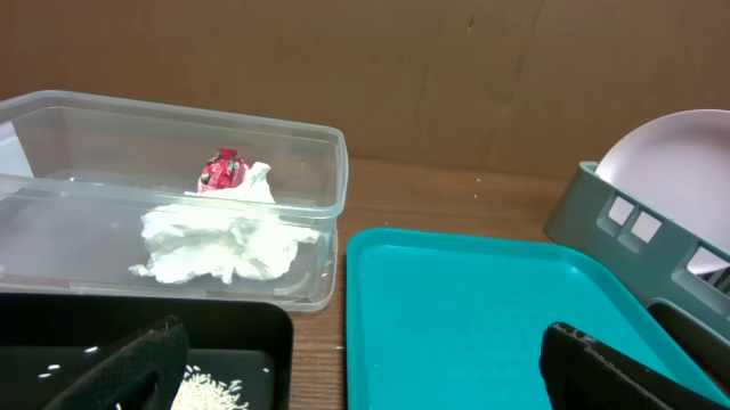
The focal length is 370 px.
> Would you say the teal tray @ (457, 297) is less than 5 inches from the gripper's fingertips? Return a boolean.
False
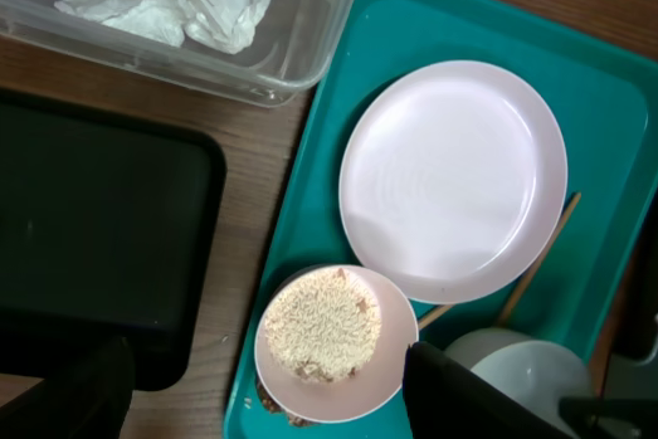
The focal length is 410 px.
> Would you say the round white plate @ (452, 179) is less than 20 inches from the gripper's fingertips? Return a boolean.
True
